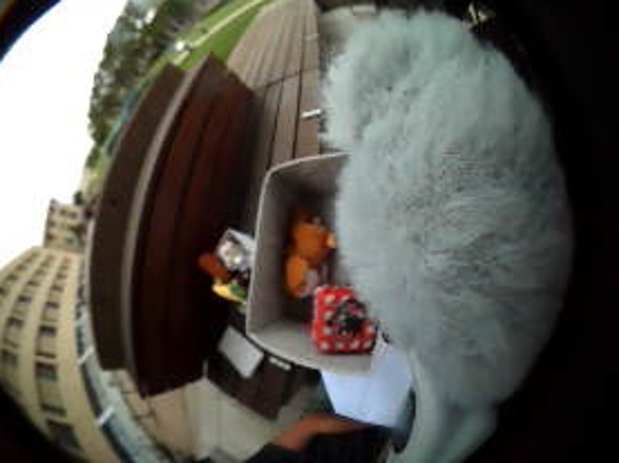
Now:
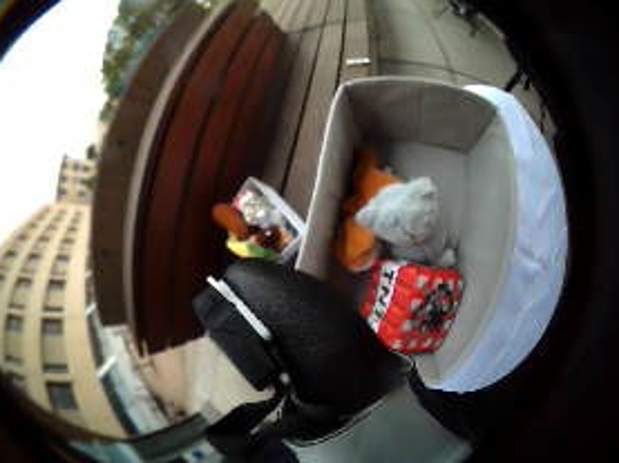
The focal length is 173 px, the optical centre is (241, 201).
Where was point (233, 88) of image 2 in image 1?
[209, 149]
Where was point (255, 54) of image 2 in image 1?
[227, 116]
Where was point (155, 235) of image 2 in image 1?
[149, 285]
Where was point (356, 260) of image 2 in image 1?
[302, 287]
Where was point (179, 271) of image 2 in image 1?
[174, 317]
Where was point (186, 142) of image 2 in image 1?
[172, 201]
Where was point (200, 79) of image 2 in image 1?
[180, 145]
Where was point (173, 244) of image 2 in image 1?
[166, 292]
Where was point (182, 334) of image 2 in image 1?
[180, 378]
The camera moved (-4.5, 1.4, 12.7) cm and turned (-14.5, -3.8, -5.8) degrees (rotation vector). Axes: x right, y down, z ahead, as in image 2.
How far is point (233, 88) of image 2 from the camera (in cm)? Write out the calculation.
Match in image 1: (209, 149)
Lens distortion: too large to triangulate
Estimated depth ≈ 87.3 cm
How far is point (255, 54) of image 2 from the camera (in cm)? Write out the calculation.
Match in image 1: (227, 116)
Lens distortion: too large to triangulate
Estimated depth ≈ 91.4 cm
